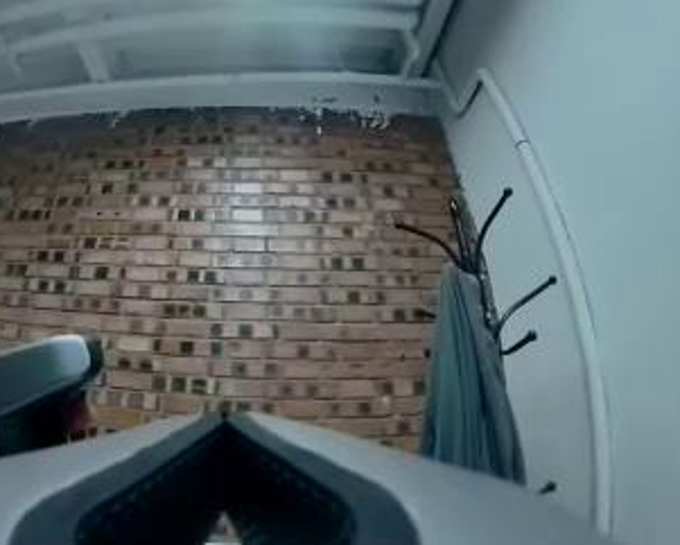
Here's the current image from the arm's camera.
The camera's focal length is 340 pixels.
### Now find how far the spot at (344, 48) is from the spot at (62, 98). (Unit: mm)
1477 mm.

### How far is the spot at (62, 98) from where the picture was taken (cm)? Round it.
110 cm.

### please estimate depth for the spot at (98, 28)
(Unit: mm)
955 mm.

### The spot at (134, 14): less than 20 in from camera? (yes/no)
No.

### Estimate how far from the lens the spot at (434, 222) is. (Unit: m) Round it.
1.37 m.

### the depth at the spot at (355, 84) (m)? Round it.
1.54 m.

